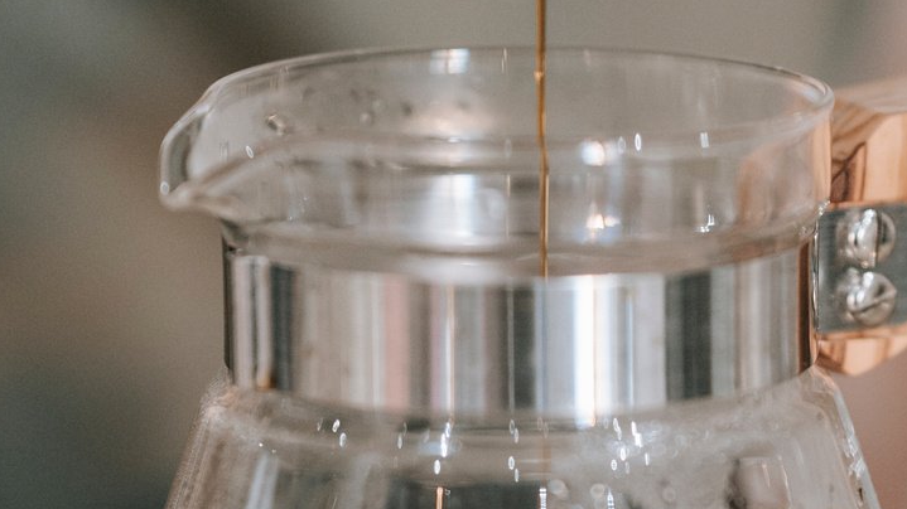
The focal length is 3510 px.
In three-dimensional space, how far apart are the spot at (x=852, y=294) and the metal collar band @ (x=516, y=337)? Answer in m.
0.065 m
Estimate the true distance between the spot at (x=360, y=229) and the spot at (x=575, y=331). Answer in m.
0.035 m
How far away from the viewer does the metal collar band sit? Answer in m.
0.450 m
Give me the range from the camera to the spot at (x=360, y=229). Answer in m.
0.465 m
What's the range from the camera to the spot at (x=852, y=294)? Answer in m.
0.496 m
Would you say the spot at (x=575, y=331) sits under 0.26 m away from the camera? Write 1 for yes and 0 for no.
0
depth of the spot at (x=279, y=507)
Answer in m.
0.466 m
